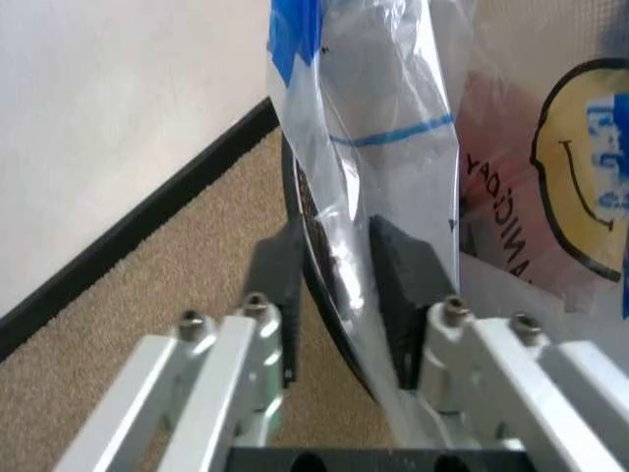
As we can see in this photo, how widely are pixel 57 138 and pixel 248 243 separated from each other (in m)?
0.25

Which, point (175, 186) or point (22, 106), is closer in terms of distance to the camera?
point (22, 106)

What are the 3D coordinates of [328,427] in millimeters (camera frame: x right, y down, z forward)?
(21, 175, 397)

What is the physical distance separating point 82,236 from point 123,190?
2.96 inches

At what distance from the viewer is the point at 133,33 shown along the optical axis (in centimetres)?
33.7

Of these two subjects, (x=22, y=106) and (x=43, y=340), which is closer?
(x=22, y=106)

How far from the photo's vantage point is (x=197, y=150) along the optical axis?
18.90 inches

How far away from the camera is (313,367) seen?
0.42m

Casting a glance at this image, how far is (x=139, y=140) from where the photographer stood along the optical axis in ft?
1.35

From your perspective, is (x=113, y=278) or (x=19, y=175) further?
(x=113, y=278)

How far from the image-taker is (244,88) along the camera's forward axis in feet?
1.53

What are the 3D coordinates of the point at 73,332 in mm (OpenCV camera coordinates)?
(-354, 104, 472)

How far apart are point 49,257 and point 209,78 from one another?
0.925ft

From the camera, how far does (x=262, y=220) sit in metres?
0.50

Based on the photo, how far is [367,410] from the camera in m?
0.40

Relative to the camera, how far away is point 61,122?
343 mm

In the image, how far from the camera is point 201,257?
490 mm

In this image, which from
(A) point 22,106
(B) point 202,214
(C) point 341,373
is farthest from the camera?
(B) point 202,214

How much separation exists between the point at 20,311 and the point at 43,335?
4.6 centimetres

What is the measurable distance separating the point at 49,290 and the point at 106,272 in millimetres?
71

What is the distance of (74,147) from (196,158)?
155 mm

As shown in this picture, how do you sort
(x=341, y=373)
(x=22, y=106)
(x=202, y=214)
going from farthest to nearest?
(x=202, y=214)
(x=341, y=373)
(x=22, y=106)

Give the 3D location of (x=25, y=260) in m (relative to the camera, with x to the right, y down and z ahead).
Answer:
(-0.368, 0.020, 0.408)
